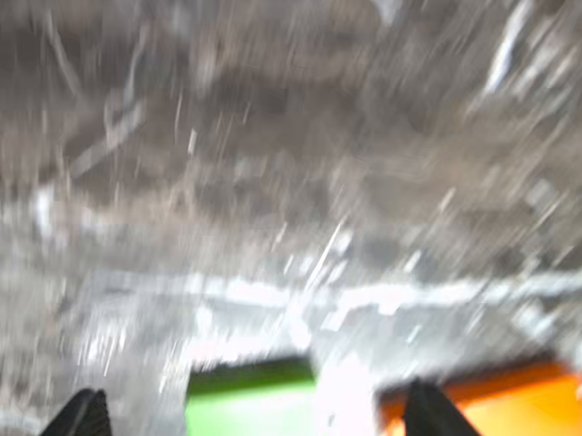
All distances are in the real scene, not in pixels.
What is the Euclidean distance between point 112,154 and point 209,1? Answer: They're about 3.1 inches apart.
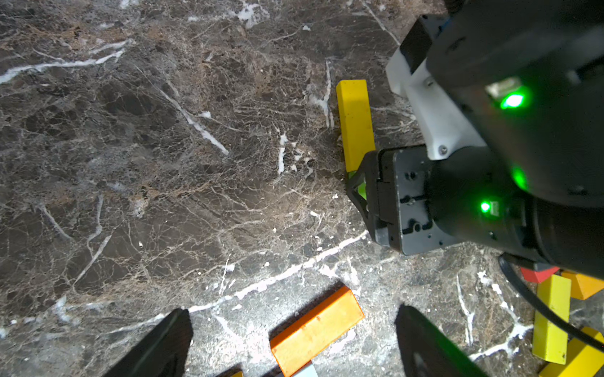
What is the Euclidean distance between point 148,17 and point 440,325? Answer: They're about 16.6 inches apart.
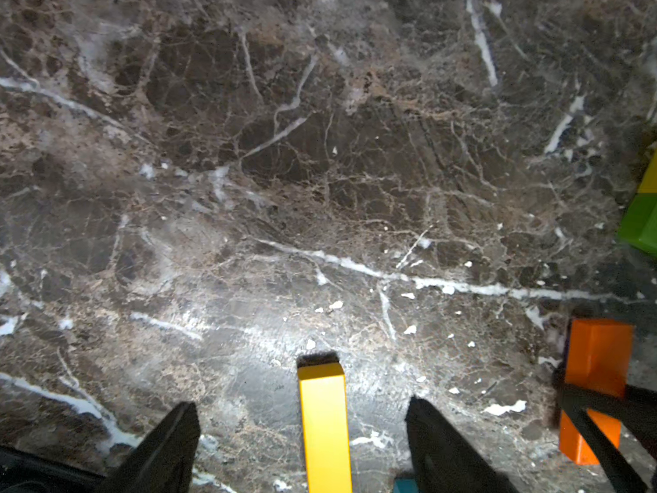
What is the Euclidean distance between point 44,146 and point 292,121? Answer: They're about 5.8 inches apart.
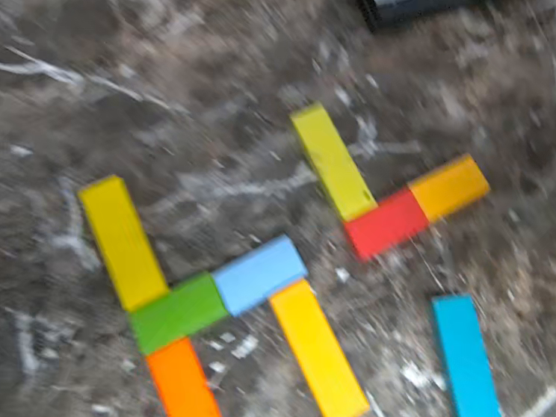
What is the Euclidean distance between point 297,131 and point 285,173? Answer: They're about 1.3 inches apart.
